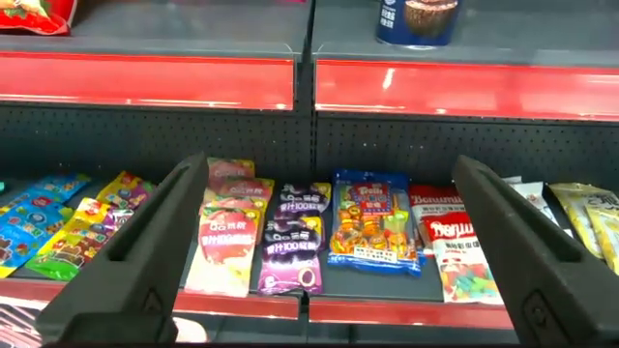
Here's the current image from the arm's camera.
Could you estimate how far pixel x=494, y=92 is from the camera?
Around 24.9cm.
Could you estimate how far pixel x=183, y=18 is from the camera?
Around 33.0cm.
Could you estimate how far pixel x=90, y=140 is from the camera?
Around 70.9cm.
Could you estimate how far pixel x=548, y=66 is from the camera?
Around 24.0cm.
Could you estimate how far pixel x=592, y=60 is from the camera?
Around 24.0cm.
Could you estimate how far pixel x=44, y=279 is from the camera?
Around 60.4cm.
